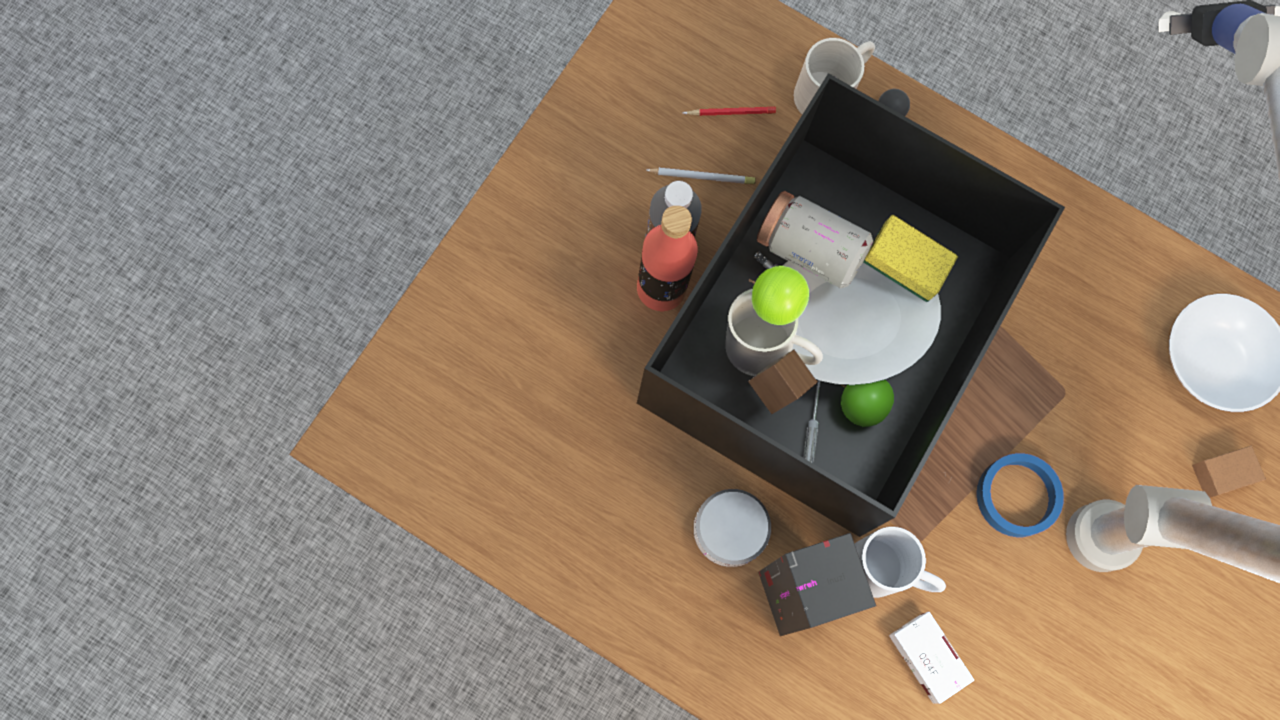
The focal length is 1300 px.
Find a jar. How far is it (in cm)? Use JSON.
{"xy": [814, 239], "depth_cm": 144.9}
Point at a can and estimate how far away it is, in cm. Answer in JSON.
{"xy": [732, 527], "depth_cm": 145.1}
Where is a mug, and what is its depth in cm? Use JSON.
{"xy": [895, 562], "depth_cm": 148.1}
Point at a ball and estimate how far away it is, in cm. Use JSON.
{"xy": [896, 100], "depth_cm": 158.8}
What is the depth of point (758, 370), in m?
1.46
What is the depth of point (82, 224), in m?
2.44
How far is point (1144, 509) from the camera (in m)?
1.31
